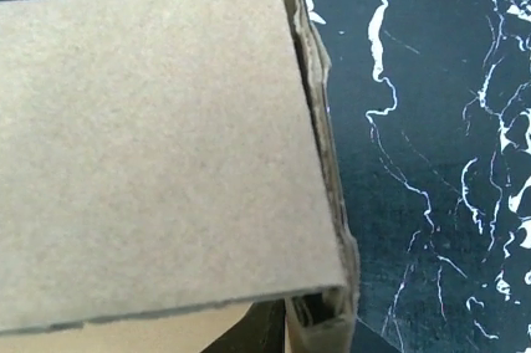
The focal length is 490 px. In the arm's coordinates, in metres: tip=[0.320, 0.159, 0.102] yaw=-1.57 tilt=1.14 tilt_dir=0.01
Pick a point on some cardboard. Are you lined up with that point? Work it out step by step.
Cardboard: pixel (121, 170)
Going straight down, the gripper lands at: (301, 292)
Gap right in the picture ≈ -0.025 m
Gap up in the picture ≈ 0.007 m
Picture right, in the arm's axes = (cos(yaw), sin(yaw)) = (cos(-1.57), sin(-1.57)) = (0.001, -1.000)
Picture up, in the arm's axes = (-sin(yaw), cos(yaw)) = (1.000, 0.001)
Move = gap right × picture right + gap up × picture up = -0.025 × (0.001, -1.000) + 0.007 × (1.000, 0.001) = (0.007, 0.025) m
New position = tip + move = (0.320, 0.159) + (0.007, 0.025) = (0.327, 0.184) m
Distance to move = √(0.007² + 0.025²) = 0.026 m
Lined up (within 0.02 m)? 0.026 ≥ 0.02, so no
